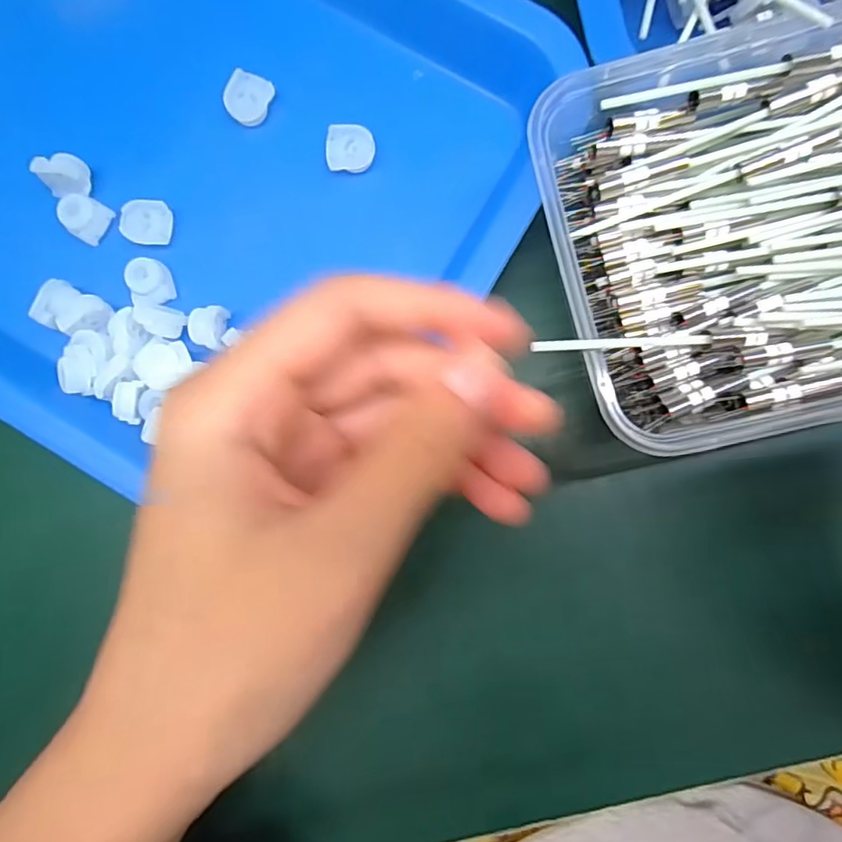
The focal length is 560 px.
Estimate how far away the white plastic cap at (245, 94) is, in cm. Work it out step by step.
Endpoints: (257, 75), (237, 123)
Real size: about 2.1 cm
Size in the image = sqrt((257 - 237)^2 + (123 - 75)^2) = 52 px
Distance from the camera = focal length * real size / size in the image = 560 * 2.1 / 52 = 22.6 cm
